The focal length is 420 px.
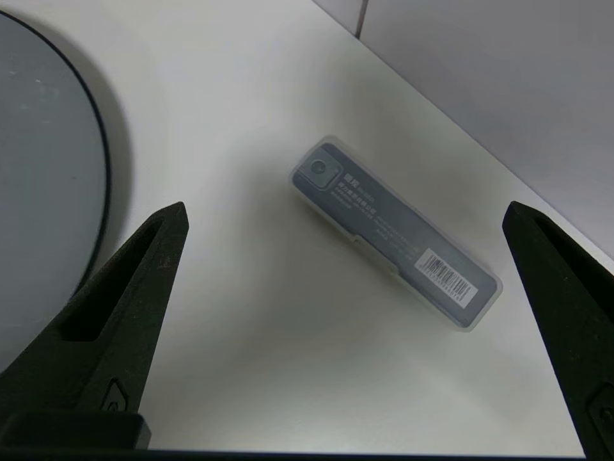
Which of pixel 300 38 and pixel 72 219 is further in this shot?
pixel 300 38

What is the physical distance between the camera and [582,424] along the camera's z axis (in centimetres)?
8.5

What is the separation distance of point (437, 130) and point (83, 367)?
0.244m

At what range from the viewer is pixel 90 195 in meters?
0.225

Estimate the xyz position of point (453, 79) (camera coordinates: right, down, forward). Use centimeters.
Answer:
(8.2, -8.5, 23.4)

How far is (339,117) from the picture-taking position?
0.264m

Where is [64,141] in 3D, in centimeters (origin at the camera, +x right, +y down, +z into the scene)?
(-13.6, -5.0, 23.4)

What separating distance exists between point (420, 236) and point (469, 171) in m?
0.074

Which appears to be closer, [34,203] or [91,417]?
[91,417]

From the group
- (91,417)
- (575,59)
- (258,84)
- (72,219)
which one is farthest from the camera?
(258,84)

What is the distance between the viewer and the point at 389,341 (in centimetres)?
24.0

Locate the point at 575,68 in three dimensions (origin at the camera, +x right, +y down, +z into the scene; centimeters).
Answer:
(11.2, -6.8, 17.3)

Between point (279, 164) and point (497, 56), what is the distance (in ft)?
0.421

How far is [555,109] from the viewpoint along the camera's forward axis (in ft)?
0.645

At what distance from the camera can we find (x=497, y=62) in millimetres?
202

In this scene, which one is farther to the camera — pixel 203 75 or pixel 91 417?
pixel 203 75

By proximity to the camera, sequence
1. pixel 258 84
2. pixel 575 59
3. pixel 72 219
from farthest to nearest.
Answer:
pixel 258 84 > pixel 72 219 > pixel 575 59

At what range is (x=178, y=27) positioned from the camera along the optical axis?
0.882 ft

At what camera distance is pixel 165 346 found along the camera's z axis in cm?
22.6

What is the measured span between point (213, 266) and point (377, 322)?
9.9 centimetres

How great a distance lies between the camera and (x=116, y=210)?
231 millimetres

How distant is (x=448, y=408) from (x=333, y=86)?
207mm

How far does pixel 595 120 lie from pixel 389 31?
4.85 inches
